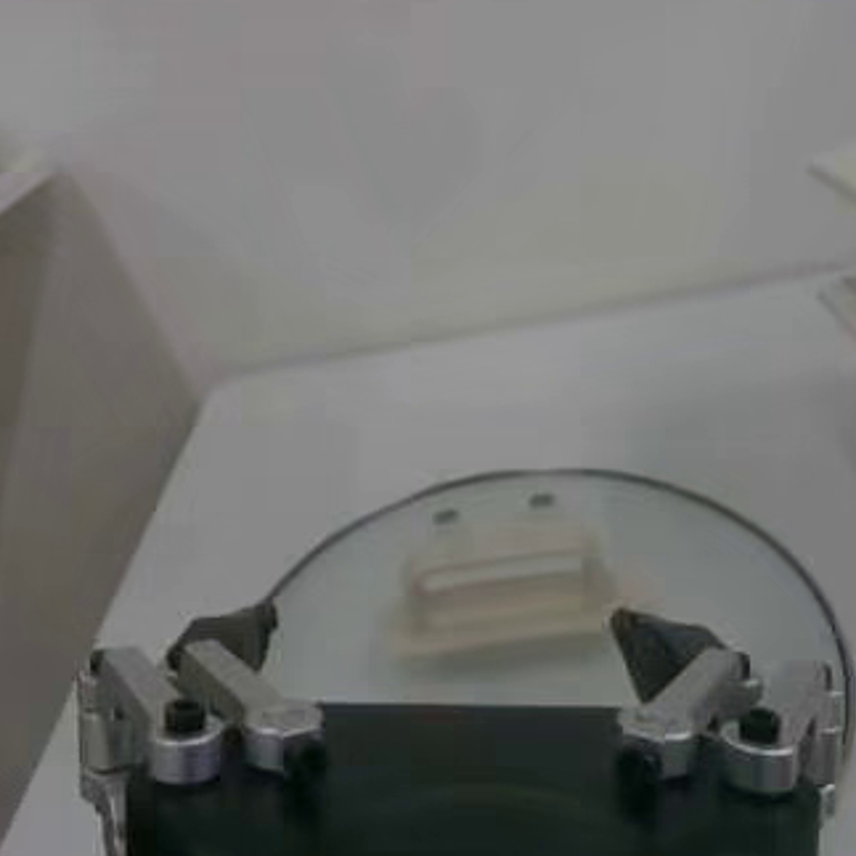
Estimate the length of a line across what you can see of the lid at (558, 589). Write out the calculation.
True size ≈ 27.1 cm
Edge pixels: (276, 589), (817, 589)
Size in the image = 817 - 276 = 541 px
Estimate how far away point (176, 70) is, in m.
0.616
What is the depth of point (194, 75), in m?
0.617
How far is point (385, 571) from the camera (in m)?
0.470
